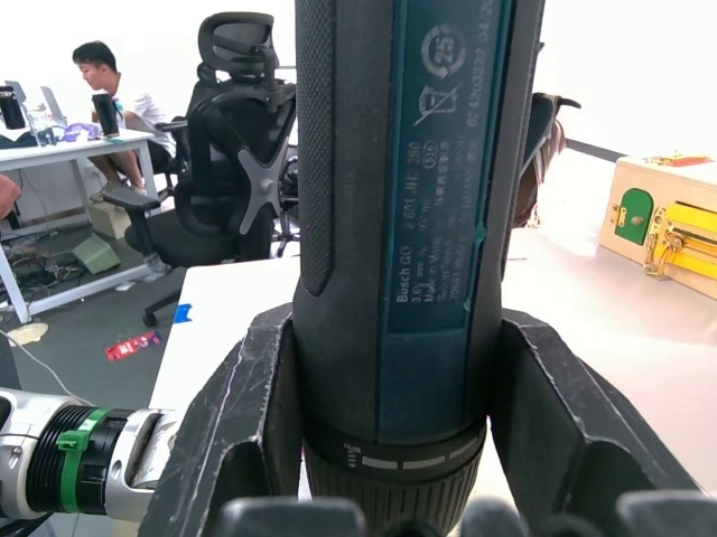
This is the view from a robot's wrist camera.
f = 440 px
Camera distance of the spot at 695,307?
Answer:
approximately 19.9 inches
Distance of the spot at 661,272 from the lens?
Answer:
approximately 22.2 inches
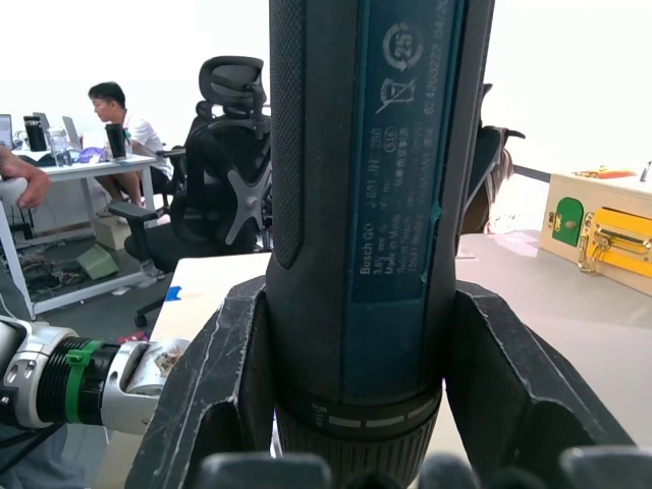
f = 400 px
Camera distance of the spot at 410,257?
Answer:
approximately 2.6 inches
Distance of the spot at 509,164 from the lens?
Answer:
approximately 49.4 inches
